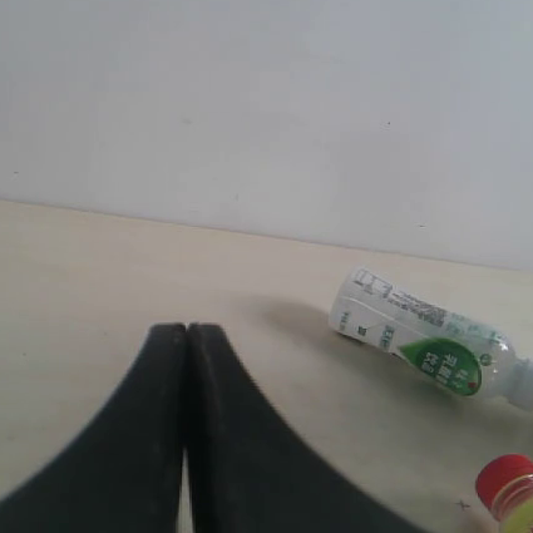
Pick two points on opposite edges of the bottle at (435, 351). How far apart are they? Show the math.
Physical size ≈ 5.7 cm
Edges: (425, 373), (455, 314)
Size in the image = sqrt((455 - 425)^2 + (373 - 314)^2) = 66 px
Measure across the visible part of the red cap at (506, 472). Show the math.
Physical size ≈ 3.8 cm
Edges: (477, 493), (528, 458)
Size in the image = sqrt((528 - 477)^2 + (493 - 458)^2) = 62 px
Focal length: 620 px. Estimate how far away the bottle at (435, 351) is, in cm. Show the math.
Depth = focal length * physical size / size in the image = 620 * 5.7 / 66 = 53.5 cm
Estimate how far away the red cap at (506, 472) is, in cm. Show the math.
Depth = focal length * physical size / size in the image = 620 * 3.8 / 62 = 38.0 cm
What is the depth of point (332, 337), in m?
0.572
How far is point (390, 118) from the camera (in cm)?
71.5
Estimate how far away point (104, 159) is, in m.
0.679
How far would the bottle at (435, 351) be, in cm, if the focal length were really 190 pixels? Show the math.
Depth = focal length * physical size / size in the image = 190 * 5.7 / 66 = 16.4 cm
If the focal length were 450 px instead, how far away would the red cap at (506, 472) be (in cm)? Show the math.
Depth = focal length * physical size / size in the image = 450 * 3.8 / 62 = 27.6 cm
